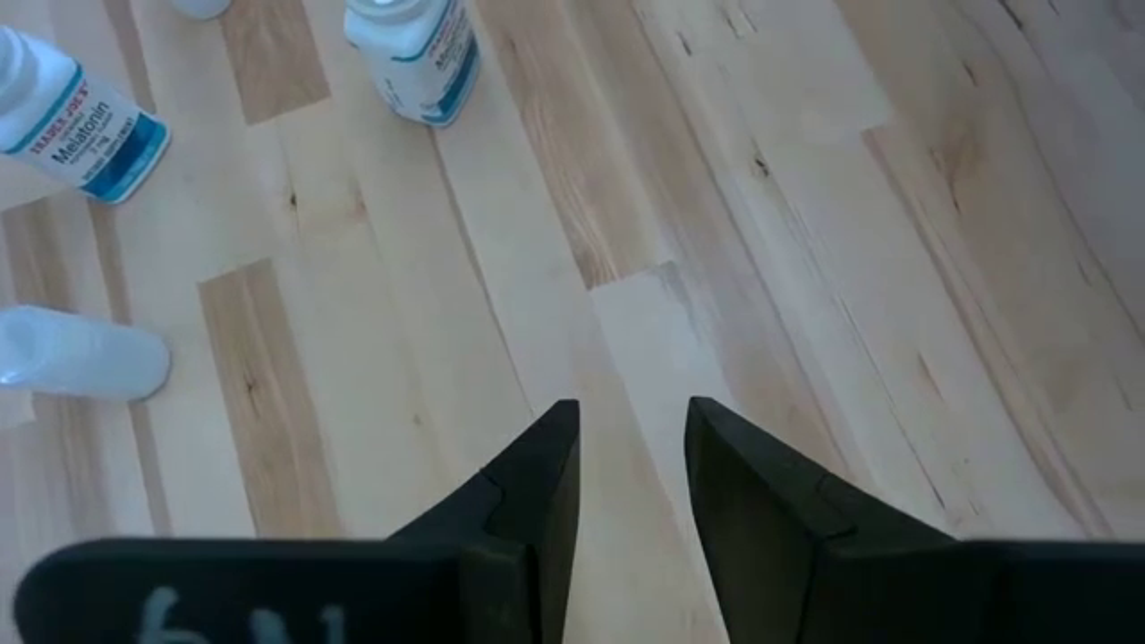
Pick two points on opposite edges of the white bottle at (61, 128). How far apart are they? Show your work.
Actual span ≈ 4.6 cm
Edge pixels: (42, 169), (88, 76)
Span in pixels = √((88 − 42)² + (169 − 76)²) = 104 px
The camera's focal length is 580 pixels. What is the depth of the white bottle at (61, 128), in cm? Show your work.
Distance = focal length × actual span ÷ span in pixels = 580 × 4.6 ÷ 104 = 25.7 cm
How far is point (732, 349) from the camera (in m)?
0.262
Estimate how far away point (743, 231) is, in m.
0.274
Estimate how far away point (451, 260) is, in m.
0.277
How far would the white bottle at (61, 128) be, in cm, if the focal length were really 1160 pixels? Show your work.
Distance = focal length × actual span ÷ span in pixels = 1160 × 4.6 ÷ 104 = 51.3 cm
